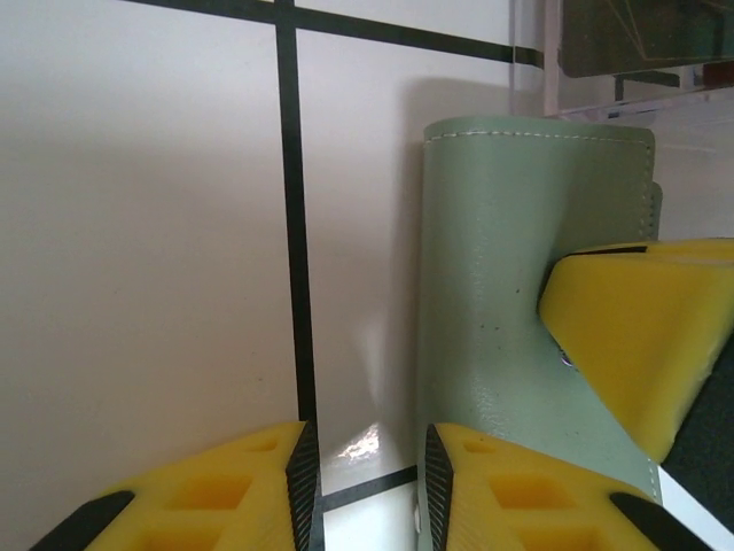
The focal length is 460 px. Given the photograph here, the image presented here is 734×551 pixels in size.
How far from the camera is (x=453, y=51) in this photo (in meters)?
0.10

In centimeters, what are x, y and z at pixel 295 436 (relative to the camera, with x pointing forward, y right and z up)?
(8.2, -1.3, -2.9)

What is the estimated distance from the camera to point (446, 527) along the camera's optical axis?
0.07 meters

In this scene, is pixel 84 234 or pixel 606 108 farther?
pixel 606 108

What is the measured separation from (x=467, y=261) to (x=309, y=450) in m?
0.05

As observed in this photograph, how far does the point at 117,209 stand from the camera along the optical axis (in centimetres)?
7.5

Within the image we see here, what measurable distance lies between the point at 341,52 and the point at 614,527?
91 millimetres

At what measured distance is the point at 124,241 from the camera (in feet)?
0.25

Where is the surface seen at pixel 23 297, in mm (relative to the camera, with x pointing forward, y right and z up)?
(70, -53, -3)

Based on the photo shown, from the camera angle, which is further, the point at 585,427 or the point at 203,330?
the point at 585,427

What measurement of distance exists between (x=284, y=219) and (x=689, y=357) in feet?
0.24

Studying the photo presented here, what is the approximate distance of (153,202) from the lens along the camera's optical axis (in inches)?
3.04

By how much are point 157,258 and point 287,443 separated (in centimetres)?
3.9

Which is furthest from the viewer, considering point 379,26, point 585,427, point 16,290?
point 585,427

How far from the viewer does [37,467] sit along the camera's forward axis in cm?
7.3

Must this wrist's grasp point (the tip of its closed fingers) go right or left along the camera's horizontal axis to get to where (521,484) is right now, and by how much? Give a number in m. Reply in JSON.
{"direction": "right", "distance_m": 0.023}

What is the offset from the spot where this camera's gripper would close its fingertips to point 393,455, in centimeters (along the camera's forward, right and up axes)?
(1.2, 0.5, -0.7)

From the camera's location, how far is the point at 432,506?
3.41 inches

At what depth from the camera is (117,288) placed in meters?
0.08

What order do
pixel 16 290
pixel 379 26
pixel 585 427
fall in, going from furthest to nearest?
pixel 585 427 → pixel 379 26 → pixel 16 290

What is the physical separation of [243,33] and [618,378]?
9.3cm

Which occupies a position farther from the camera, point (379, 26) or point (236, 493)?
point (379, 26)

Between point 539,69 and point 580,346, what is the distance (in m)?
0.07

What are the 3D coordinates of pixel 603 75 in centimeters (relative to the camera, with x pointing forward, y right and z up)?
(11.0, 5.8, 5.0)

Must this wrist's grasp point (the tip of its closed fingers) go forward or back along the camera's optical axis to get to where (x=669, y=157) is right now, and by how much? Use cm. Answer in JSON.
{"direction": "forward", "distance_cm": 5.2}

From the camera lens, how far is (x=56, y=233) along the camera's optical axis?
0.234 ft

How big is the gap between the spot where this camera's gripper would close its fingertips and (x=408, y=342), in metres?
0.02
